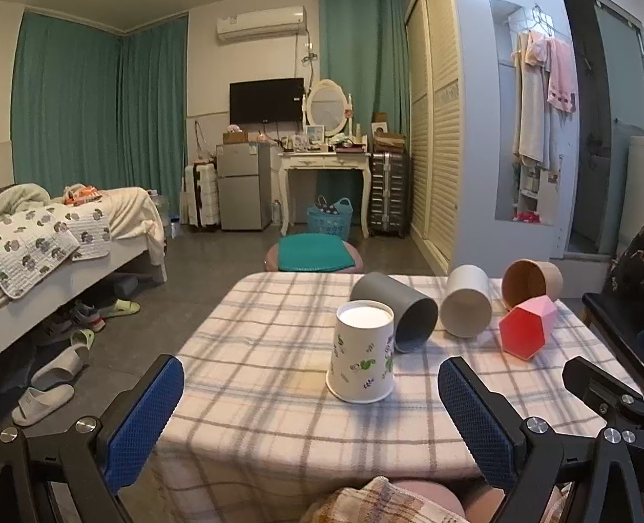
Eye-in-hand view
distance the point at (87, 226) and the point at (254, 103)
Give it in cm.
Roughly 219.2 cm.
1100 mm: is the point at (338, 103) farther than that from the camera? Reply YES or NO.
YES.
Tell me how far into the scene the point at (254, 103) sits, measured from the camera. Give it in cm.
Roughly 275.1 cm.
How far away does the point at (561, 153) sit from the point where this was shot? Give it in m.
Roughly 1.215 m.
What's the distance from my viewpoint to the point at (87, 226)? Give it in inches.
Roughly 42.8 in.
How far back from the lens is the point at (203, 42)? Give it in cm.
Roughly 259.8 cm.
